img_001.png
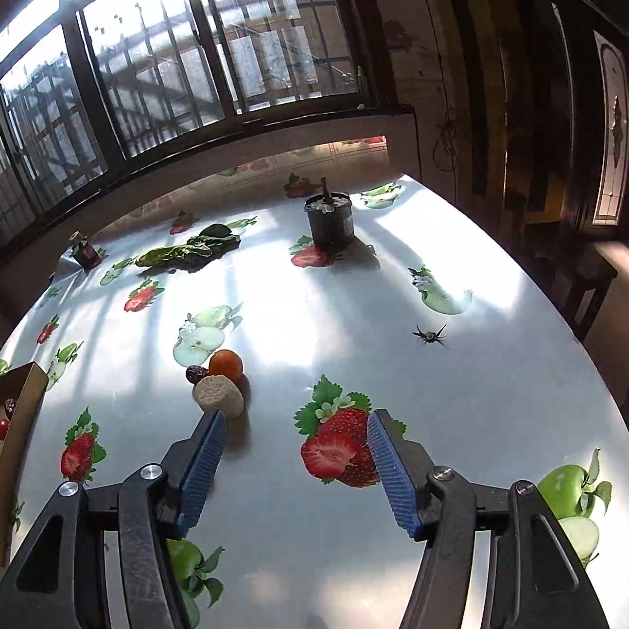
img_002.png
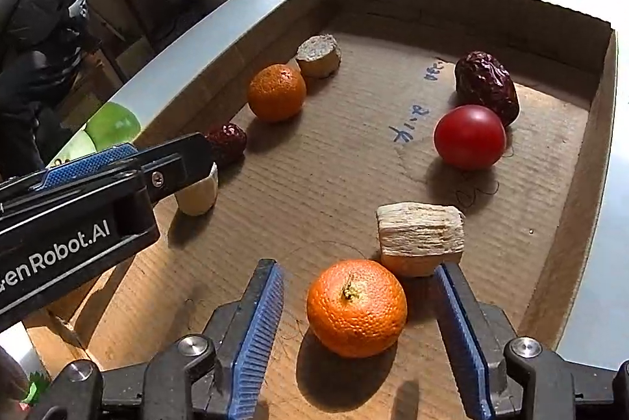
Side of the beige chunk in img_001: left.
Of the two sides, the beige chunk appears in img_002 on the right.
